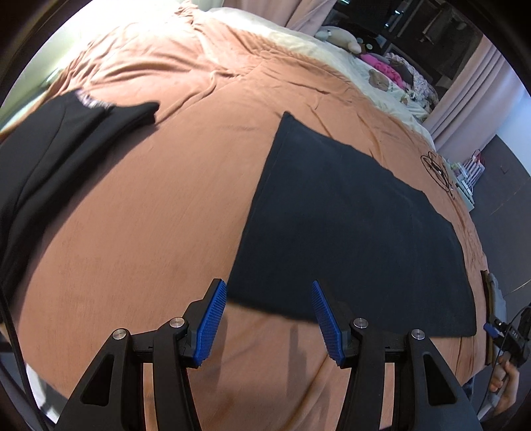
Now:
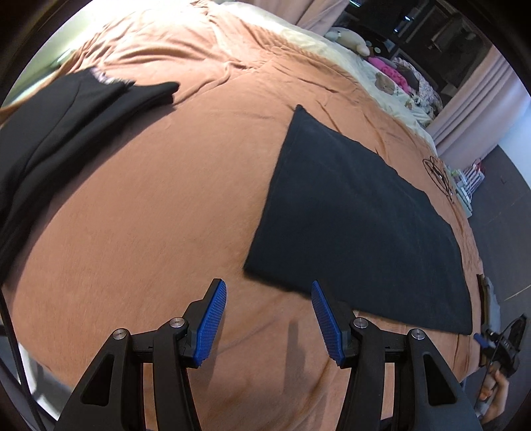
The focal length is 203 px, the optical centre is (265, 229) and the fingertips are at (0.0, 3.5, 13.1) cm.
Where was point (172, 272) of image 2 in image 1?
[159, 298]
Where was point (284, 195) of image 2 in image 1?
[266, 214]
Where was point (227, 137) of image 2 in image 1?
[209, 155]
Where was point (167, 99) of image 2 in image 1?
[149, 119]
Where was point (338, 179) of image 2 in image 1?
[326, 189]
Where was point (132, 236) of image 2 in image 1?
[120, 263]
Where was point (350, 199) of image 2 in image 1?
[340, 209]
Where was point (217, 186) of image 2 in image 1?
[198, 210]
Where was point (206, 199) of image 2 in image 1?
[187, 224]
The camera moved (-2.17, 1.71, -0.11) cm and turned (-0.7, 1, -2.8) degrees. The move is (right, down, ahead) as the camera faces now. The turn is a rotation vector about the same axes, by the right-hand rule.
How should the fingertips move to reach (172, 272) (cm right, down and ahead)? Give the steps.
In image 1: (159, 298)
Lens distortion: too large to triangulate
Depth: about 13.9 cm
Right of the camera: about -6.9 cm
Down from the camera: about 3.2 cm
From the fingertips = (right, down, depth) - fingertips = (-6.9, 3.2, 13.9) - (0.0, 3.5, 13.1) = (-6.9, -0.3, 0.8) cm
Between the fingers? no
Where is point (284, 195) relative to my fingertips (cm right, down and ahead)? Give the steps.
In image 1: (266, 214)
Lens distortion: small
Without the rotation = (266, 214) rotated by (0.7, -1, 2.8) degrees = (263, 211)
Disparity in x = 263 - 284 = -21 px
Pixels from centre = 263 - 265 = -2 px
Depth = (focal length * move right - pixels from centre * move ahead) / disparity = (203 * (-2.17) - (-2) * (-0.11)) / (-21) = (-440.51 - 0.22) / (-21) = -440.73 / (-21) = 21.0 cm
Right of the camera = (x - centre x) * depth / focal length = (284 - 265) * 21.0 / 203 = 2.0 cm
Down from the camera = (y - centre y) * depth / focal length = (195 - 229) * 21.0 / 203 = -3.5 cm
From the fingertips = (right, down, depth) - fingertips = (2.0, -3.5, 21.0) - (0.0, 3.5, 13.1) = (2.0, -7.0, 7.9) cm
Between the fingers? no
